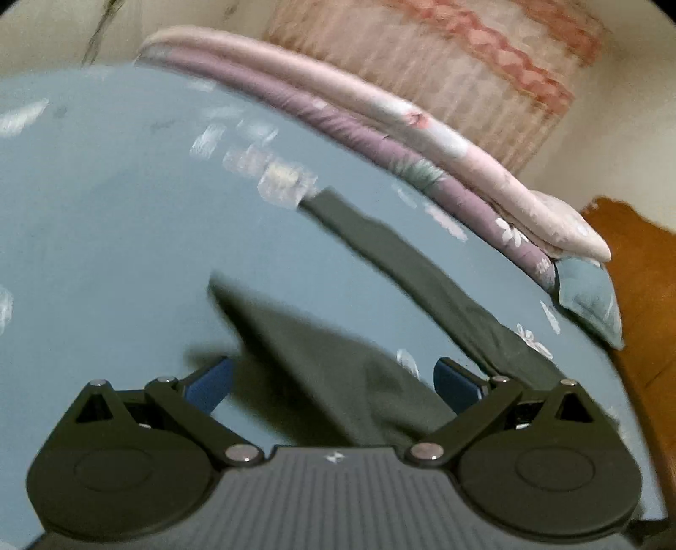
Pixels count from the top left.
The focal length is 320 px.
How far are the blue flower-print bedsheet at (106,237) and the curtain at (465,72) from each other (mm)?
About 2404 mm apart.

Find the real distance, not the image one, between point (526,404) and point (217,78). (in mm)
My estimate is 1028 mm.

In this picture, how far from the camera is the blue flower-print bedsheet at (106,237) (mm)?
It's about 205 mm away.

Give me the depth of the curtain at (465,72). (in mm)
1742 mm or so.

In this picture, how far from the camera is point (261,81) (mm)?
Somewhere near 764 mm.

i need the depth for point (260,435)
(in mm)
About 166 mm from the camera.

